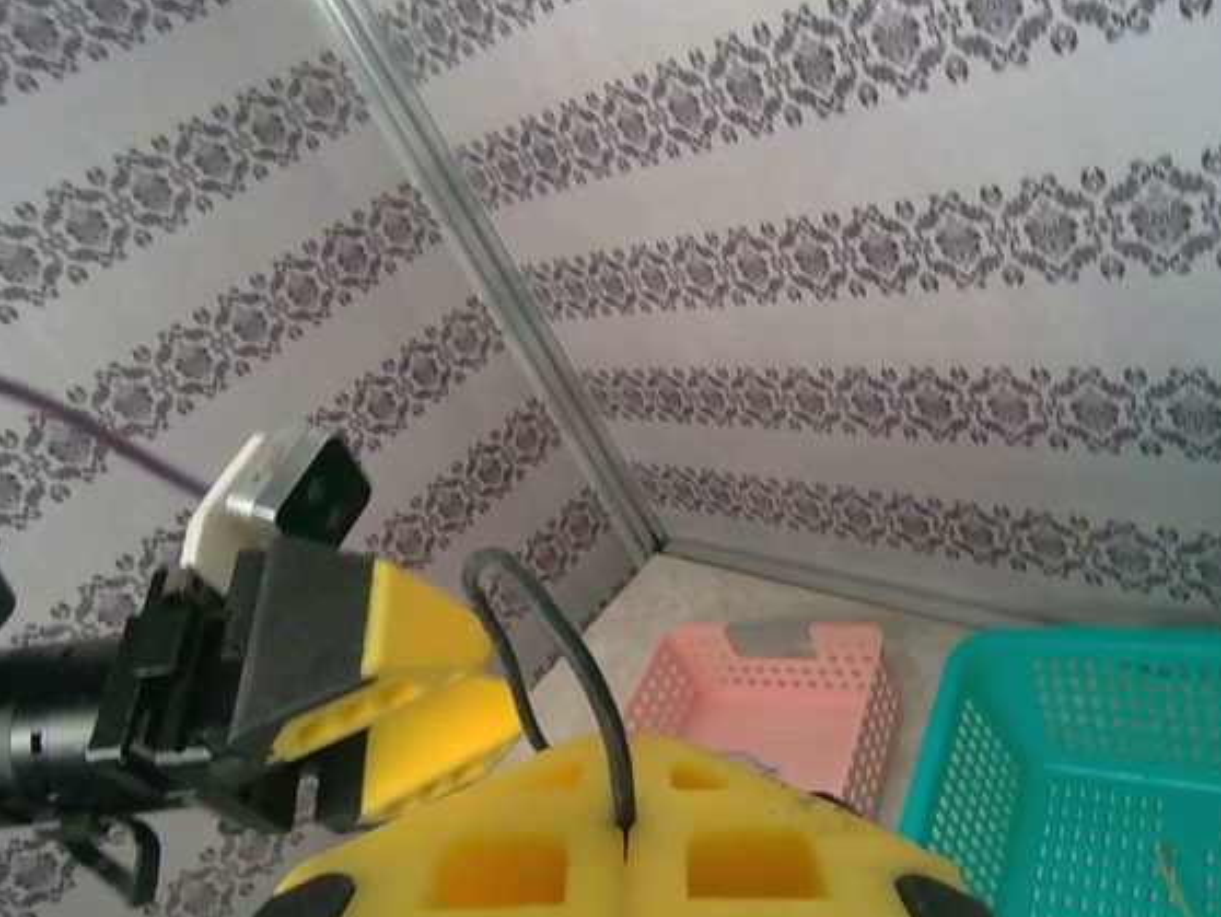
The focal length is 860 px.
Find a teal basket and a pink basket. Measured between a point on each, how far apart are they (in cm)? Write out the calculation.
Teal basket: pixel (1088, 753), depth ≈ 58.2 cm
Pink basket: pixel (791, 699), depth ≈ 75.4 cm
Gap in the image plane ≈ 17.1 cm
Depth gap = 75.4 − 58.2 = 17.2 cm
Distance = √(gap in the image plane² + depth gap²) = √(17.1² + 17.2²) = 24.3 cm
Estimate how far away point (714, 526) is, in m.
1.00
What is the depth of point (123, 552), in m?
0.73
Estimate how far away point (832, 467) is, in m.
0.79
